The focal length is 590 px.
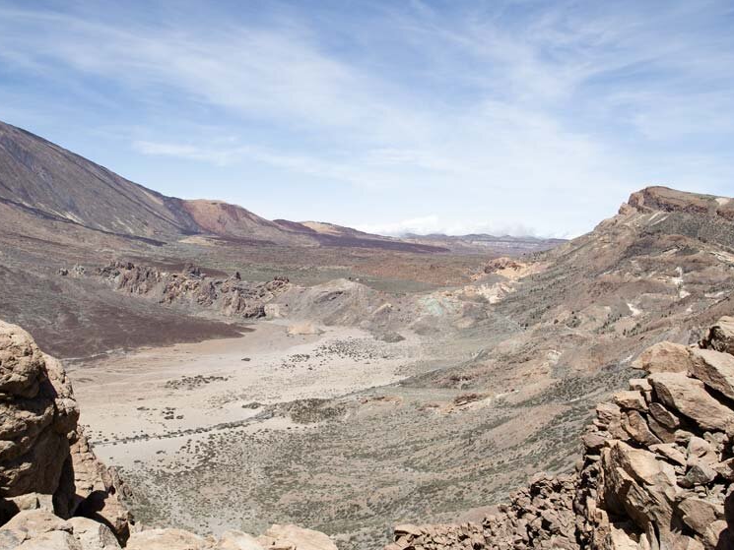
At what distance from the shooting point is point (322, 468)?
21340mm

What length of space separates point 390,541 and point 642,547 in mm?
8734

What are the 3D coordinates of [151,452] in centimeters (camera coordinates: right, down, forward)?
(-924, 767, 2474)

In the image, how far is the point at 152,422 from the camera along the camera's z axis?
1180 inches

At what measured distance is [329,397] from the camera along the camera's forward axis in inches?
1370

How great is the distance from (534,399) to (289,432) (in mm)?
11418

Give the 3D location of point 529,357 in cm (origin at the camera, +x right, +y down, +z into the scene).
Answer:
(875, 459, 3172)

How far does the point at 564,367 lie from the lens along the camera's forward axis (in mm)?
27534

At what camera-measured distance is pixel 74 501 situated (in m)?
7.78

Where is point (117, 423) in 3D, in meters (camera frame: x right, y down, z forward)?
(-12.70, 7.68, 29.54)

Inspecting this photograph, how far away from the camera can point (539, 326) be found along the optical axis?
134 ft

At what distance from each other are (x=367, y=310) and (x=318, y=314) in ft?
23.1

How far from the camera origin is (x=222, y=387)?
38653mm

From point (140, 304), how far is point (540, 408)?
57.6 metres

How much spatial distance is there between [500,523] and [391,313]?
53209 mm

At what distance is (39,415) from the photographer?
6.56 m

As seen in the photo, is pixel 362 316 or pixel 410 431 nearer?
pixel 410 431

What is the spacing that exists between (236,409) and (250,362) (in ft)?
48.1

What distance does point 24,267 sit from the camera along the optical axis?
222ft

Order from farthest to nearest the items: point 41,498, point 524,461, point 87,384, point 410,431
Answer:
point 87,384
point 410,431
point 524,461
point 41,498

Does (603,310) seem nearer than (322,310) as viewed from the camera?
Yes

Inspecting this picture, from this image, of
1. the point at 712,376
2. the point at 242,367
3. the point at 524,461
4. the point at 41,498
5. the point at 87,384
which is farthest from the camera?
the point at 242,367
